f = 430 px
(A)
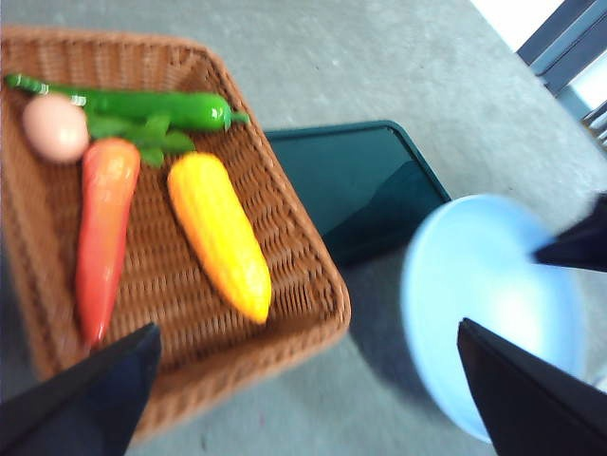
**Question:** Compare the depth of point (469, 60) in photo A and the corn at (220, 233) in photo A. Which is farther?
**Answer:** That's point (469, 60) in photo A.

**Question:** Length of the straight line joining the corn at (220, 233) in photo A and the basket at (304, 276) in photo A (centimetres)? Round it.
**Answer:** My estimate is 7cm.

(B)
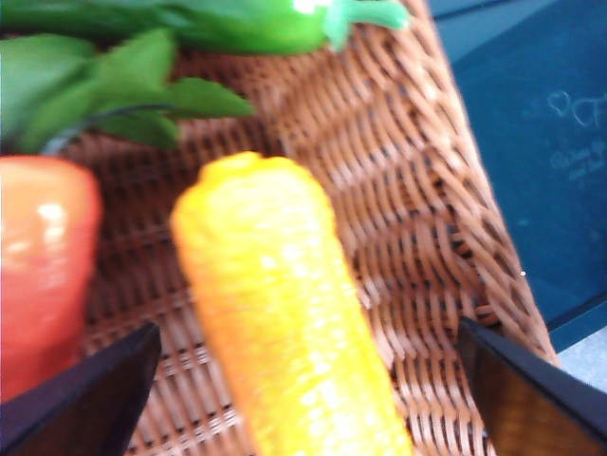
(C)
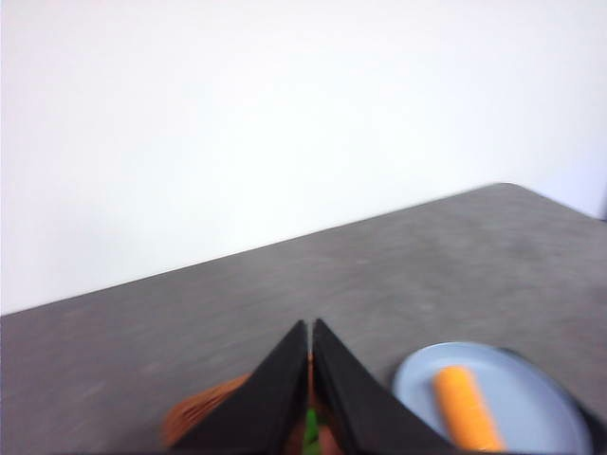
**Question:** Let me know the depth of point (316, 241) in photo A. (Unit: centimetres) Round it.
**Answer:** Maybe 34cm.

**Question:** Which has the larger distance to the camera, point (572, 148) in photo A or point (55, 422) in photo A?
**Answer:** Point (572, 148) in photo A is deeper.

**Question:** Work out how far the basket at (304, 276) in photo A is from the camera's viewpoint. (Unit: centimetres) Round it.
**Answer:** I'd say 34cm.

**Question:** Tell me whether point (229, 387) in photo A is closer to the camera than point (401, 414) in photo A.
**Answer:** Yes.

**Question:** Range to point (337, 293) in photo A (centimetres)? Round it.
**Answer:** Its depth is about 32cm.

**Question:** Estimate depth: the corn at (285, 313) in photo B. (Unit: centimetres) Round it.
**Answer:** Maybe 11cm.

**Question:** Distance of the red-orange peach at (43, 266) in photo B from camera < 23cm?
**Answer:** Yes.

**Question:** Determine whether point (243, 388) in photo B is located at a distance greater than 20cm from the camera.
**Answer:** No.

